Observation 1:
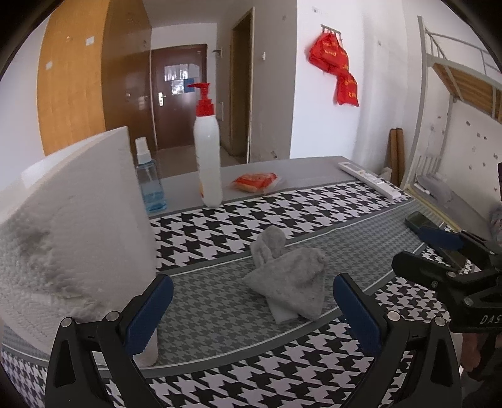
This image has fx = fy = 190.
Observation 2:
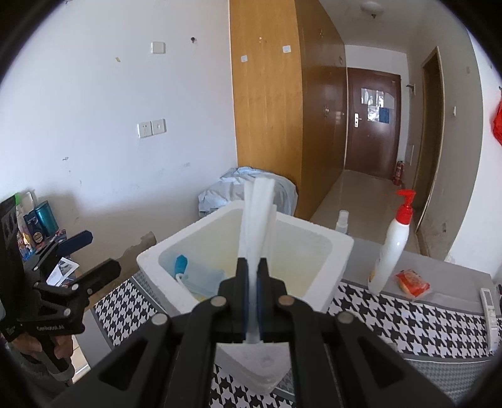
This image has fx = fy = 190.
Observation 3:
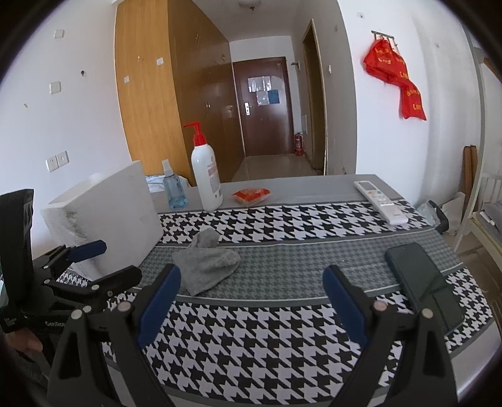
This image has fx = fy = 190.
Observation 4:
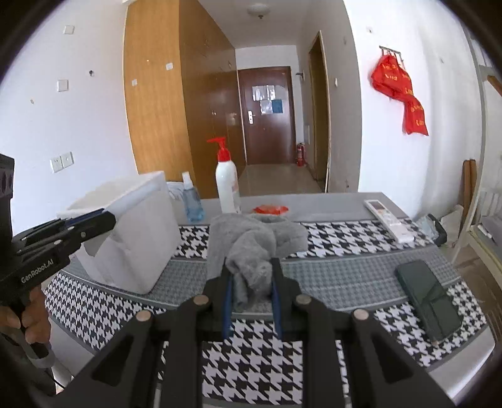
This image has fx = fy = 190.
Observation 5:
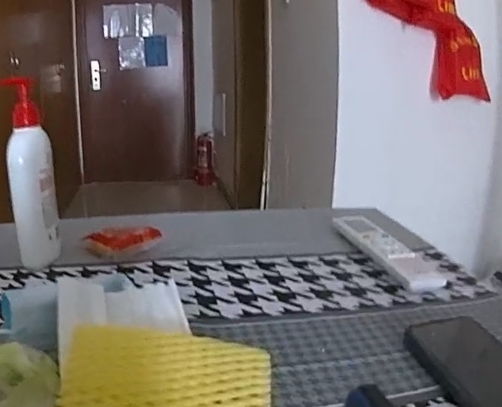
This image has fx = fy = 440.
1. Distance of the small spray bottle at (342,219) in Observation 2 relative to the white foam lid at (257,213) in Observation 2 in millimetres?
241 mm
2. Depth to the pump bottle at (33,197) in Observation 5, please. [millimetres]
391 mm
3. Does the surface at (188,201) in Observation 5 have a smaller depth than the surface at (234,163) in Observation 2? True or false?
False
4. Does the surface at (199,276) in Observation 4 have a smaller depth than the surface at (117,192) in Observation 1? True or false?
False
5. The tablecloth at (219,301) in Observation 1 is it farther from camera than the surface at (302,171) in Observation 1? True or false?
False
